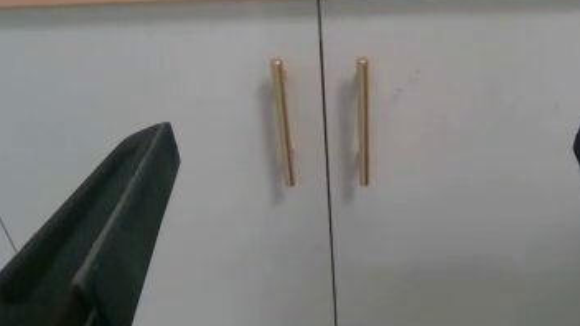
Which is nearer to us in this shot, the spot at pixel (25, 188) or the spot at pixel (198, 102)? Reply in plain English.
It's the spot at pixel (198, 102).

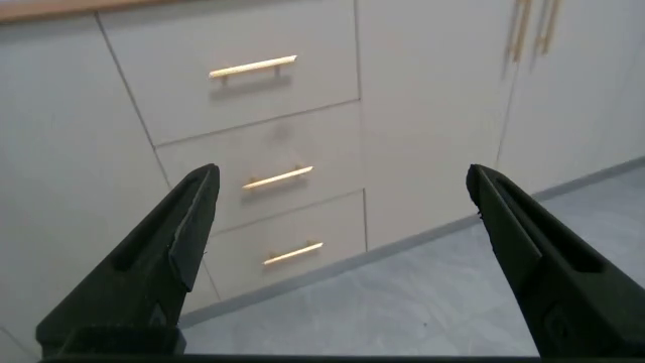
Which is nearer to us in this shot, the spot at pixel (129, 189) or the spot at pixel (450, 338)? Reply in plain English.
It's the spot at pixel (129, 189).

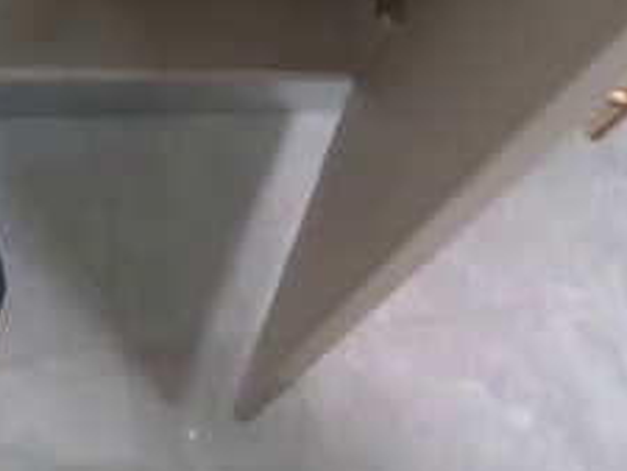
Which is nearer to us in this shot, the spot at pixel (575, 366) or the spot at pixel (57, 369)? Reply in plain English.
It's the spot at pixel (57, 369).

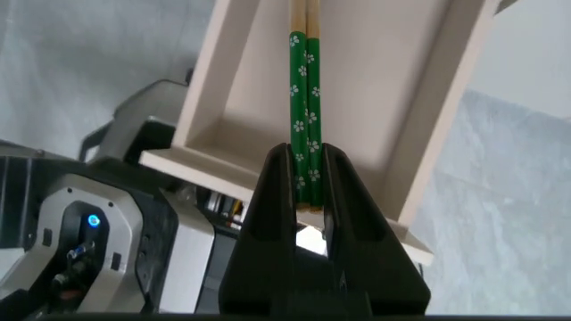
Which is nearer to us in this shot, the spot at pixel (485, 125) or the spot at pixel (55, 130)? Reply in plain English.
It's the spot at pixel (485, 125).

